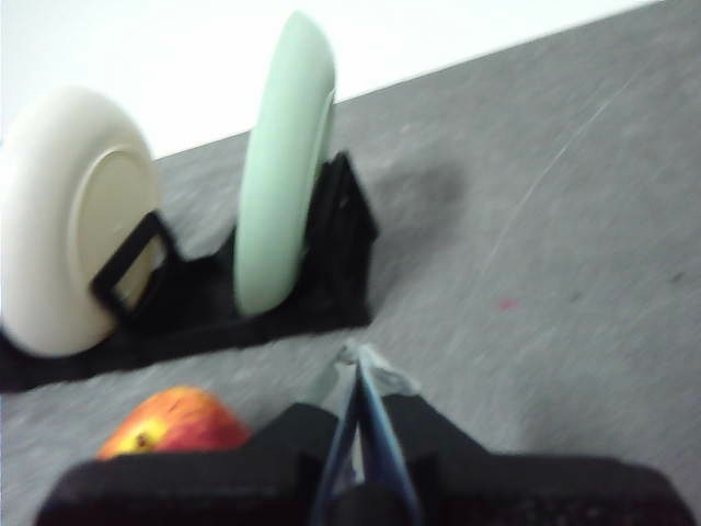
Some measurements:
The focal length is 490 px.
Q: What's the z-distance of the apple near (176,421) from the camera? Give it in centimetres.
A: The apple near (176,421) sits about 22.2 centimetres away.
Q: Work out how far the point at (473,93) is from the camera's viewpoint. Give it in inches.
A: The camera is 22.7 inches from the point at (473,93).
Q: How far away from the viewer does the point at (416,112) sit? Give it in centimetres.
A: 59.2 centimetres, roughly.
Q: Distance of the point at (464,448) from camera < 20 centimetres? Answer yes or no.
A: yes
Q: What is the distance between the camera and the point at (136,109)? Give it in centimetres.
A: It's roughly 79.7 centimetres from the lens.
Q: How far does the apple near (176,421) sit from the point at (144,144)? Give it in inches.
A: My estimate is 9.6 inches.
